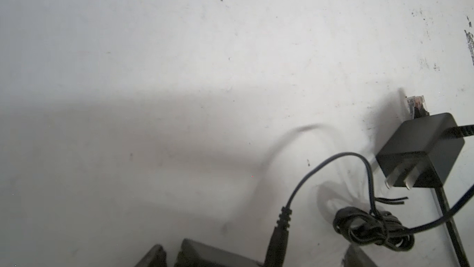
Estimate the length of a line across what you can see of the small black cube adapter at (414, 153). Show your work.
Real size ~ 5.7 cm
Edge pixels: (376, 159), (462, 147)
Size in pixels = sqrt((462 - 376)**2 + (159 - 147)**2) = 87 px
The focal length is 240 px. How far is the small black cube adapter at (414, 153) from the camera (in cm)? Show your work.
Depth = focal length * real size / size in pixels = 240 * 5.7 / 87 = 15.7 cm
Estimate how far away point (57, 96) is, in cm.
9.1
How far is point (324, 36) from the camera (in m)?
0.168
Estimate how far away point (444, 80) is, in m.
0.243
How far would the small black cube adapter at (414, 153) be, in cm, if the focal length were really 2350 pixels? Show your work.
Depth = focal length * real size / size in pixels = 2350 * 5.7 / 87 = 154.0 cm
